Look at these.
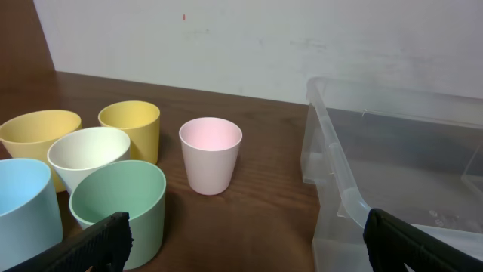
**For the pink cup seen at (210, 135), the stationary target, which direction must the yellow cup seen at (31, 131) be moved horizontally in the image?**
Right.

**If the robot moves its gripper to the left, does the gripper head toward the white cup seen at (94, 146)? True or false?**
True.

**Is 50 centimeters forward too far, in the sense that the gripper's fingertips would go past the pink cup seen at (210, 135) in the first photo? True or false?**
True.

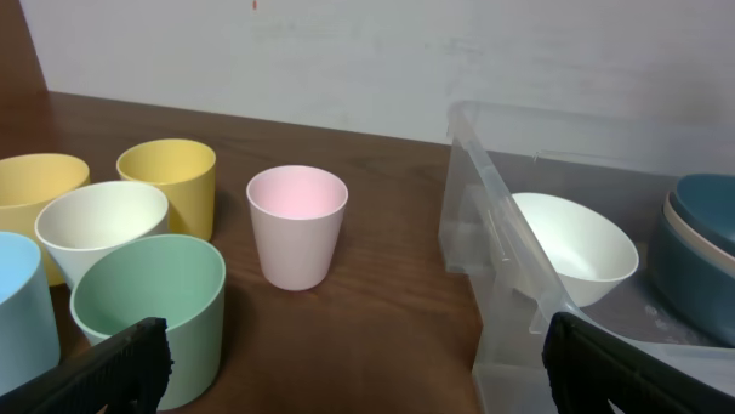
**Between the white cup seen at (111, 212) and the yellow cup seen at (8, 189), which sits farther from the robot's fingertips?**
The yellow cup.

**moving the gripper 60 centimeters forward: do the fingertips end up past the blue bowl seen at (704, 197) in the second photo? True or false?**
True.

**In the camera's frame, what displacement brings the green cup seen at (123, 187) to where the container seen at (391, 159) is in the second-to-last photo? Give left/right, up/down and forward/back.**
38.1 centimeters right, 1.4 centimeters up and 16.7 centimeters forward.

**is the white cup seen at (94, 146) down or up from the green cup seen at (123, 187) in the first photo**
Up.

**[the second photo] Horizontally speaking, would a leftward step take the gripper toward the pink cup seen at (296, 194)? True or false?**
True.

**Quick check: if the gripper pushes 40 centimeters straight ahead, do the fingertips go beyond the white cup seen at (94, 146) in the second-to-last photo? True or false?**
True.

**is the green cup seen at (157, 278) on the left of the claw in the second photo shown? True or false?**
True.

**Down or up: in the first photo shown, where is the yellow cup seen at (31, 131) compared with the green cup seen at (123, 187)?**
Up.

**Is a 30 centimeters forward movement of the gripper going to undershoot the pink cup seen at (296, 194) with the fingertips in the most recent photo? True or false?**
False.

